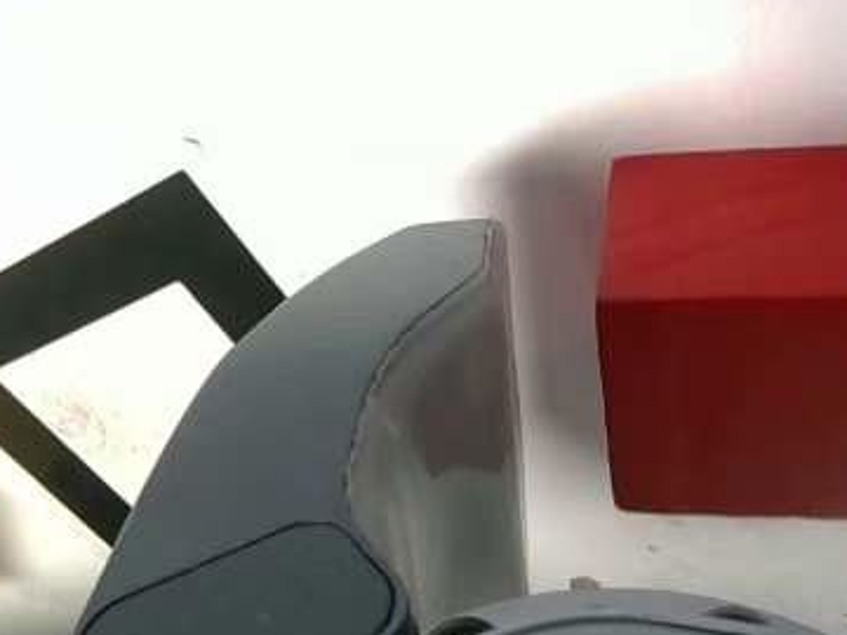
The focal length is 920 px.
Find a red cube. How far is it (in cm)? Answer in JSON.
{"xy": [761, 283], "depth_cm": 11.7}
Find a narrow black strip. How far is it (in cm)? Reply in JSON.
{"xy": [158, 241], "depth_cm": 17.6}
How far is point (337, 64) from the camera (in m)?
0.148
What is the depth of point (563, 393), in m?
0.182
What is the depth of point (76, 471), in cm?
22.3
